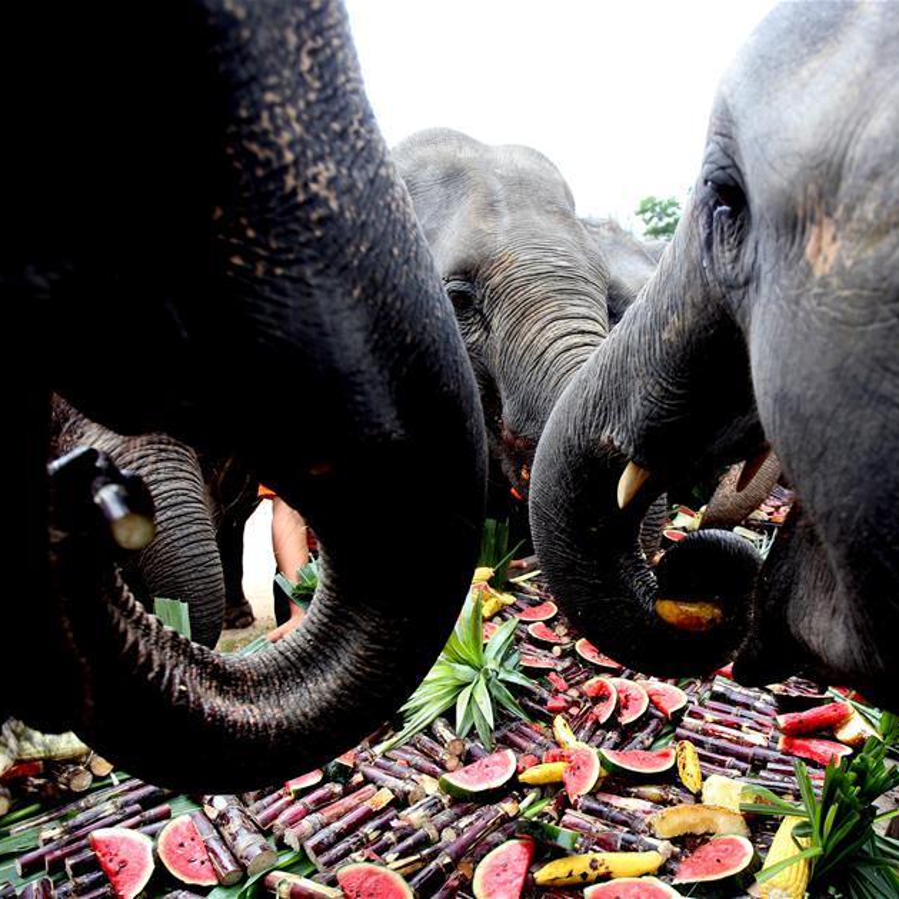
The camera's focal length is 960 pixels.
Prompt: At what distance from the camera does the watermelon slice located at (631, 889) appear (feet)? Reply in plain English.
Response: It's about 4.9 feet away.

